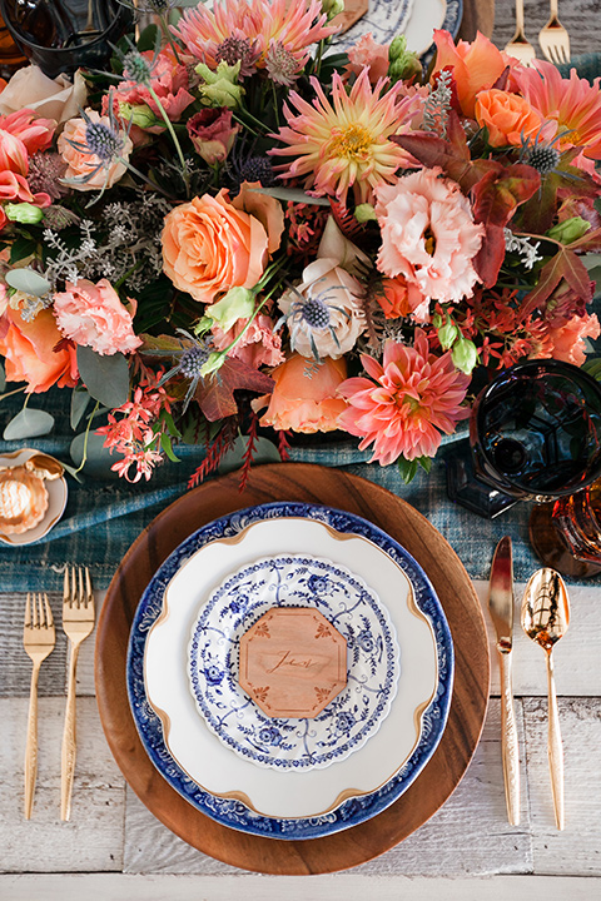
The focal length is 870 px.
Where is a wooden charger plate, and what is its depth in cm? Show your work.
Position in the image: (460, 703)
Edges: (264, 467), (328, 869)
Size in the image = sqrt((328 - 264)**2 + (869 - 467)**2) = 407 px
Actual size ~ 32.3 cm
Depth = focal length * actual size / size in the image = 870 * 32.3 / 407 = 69.0 cm
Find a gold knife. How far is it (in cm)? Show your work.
Position in the image: (503, 661)
Edges: (501, 538), (513, 824)
Size in the image = sqrt((513 - 501)**2 + (824 - 538)**2) = 286 px
Actual size ~ 23.7 cm
Depth = focal length * actual size / size in the image = 870 * 23.7 / 286 = 72.1 cm
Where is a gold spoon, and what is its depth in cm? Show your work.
Position in the image: (549, 635)
Edges: (544, 570), (559, 827)
Size in the image = sqrt((559 - 544)**2 + (827 - 570)**2) = 257 px
Actual size ~ 21.6 cm
Depth = focal length * actual size / size in the image = 870 * 21.6 / 257 = 73.1 cm
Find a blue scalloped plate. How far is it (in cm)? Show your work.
Position in the image: (234, 805)
Edges: (279, 502), (299, 837)
Size in the image = sqrt((299 - 279)**2 + (837 - 502)**2) = 336 px
Actual size ~ 25.9 cm
Depth = focal length * actual size / size in the image = 870 * 25.9 / 336 = 67.1 cm
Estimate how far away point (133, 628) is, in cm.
68.0
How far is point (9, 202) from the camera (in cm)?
51.7
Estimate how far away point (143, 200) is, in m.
0.544
